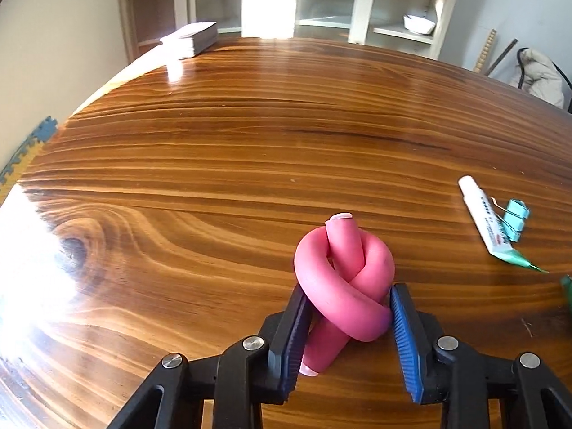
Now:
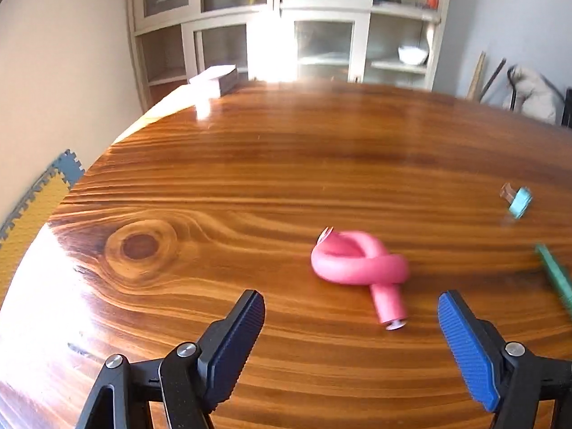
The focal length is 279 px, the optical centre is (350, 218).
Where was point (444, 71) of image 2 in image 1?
[451, 45]
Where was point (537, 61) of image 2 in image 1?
[548, 46]
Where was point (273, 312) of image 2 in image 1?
hidden
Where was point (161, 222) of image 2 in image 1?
[92, 222]
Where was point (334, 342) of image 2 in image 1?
[288, 420]
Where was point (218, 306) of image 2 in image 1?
[143, 353]
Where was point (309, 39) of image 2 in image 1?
[309, 0]
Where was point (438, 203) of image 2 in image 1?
[446, 210]
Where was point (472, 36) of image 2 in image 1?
[483, 12]
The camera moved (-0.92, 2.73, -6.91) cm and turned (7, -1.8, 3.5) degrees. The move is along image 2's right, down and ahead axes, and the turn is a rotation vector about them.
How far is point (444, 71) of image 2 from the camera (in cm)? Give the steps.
Match in image 1: (451, 45)
Lens distortion: too large to triangulate
Depth ≈ 164.9 cm
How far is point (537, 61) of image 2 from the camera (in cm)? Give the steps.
Match in image 1: (548, 46)
Lens distortion: too large to triangulate
Depth ≈ 154.0 cm
